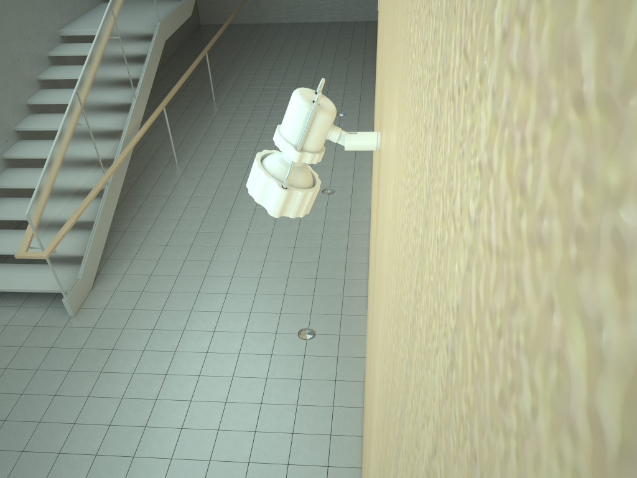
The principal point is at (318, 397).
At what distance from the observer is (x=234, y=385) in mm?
4898

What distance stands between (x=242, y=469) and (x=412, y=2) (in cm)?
419

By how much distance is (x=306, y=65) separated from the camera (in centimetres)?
1140

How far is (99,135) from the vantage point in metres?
6.11

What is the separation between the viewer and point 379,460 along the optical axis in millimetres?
333

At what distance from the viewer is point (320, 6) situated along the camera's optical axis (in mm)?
13596

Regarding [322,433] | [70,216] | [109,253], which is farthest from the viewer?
[109,253]

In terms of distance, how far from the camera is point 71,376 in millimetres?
5064

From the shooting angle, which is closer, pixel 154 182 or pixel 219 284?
pixel 219 284

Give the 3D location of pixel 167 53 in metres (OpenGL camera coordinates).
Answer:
(-3.41, 7.75, -11.91)

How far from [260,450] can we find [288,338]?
141 cm

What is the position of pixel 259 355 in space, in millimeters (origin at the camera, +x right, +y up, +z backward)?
(-581, 413, -5170)

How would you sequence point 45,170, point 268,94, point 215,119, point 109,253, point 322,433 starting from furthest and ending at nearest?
point 268,94 > point 215,119 > point 109,253 > point 45,170 > point 322,433

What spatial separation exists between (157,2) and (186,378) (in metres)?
6.14

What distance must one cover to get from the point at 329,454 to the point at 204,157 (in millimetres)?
6140

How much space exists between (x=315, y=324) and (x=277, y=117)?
5818 millimetres

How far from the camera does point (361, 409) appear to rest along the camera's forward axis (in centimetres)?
465

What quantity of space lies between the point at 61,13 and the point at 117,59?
100 inches

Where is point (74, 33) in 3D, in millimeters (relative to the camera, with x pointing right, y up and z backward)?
(-3609, 5381, -7831)

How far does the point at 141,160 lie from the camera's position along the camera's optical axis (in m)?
8.37

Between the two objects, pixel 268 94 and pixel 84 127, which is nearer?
pixel 84 127

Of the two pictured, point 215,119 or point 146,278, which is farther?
point 215,119

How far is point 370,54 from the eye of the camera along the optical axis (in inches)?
463
